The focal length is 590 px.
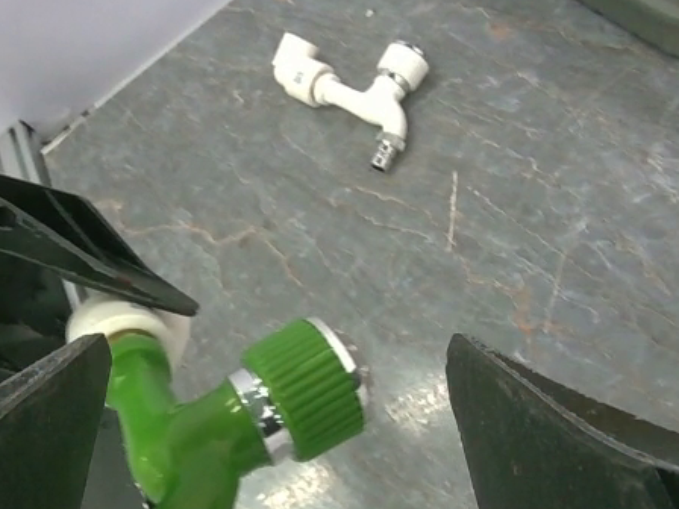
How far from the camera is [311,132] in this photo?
53.3cm

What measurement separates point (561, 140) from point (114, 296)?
1.159 ft

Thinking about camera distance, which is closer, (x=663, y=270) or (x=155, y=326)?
(x=155, y=326)

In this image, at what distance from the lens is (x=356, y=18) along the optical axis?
1.876ft

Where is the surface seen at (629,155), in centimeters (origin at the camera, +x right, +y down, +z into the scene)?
(20.0, -6.8, 42.9)

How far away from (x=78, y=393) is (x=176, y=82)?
55.9 centimetres

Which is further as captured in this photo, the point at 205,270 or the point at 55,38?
the point at 55,38

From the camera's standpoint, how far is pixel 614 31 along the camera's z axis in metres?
0.473

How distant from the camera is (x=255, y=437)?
160 millimetres

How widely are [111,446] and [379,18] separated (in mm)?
449

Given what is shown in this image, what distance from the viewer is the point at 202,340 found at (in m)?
0.483

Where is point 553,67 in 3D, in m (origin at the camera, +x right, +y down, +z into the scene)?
(0.165, -0.145, 0.477)

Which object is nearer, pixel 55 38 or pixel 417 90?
pixel 417 90

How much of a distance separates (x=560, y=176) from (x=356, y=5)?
271mm

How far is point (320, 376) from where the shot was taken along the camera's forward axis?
16.2 cm

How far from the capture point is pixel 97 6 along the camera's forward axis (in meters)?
0.651

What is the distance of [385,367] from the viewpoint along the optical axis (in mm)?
423

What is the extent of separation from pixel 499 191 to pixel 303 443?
329 mm

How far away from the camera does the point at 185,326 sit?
23.2 centimetres

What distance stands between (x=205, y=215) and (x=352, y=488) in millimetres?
272

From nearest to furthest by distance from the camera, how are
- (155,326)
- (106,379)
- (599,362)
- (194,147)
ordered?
(106,379), (155,326), (599,362), (194,147)

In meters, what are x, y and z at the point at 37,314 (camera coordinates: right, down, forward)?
(-0.140, 0.028, 0.263)

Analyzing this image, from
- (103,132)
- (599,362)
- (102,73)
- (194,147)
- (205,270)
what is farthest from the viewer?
(102,73)
